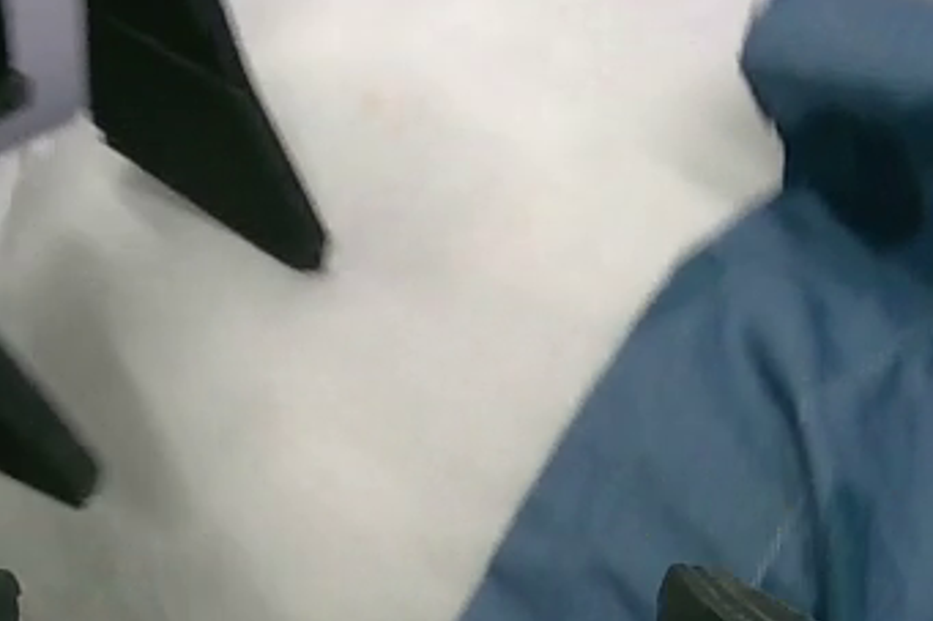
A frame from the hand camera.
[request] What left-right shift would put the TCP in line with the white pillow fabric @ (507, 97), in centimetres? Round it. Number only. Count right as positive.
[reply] 4
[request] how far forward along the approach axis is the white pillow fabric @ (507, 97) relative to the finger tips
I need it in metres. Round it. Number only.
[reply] 0.16
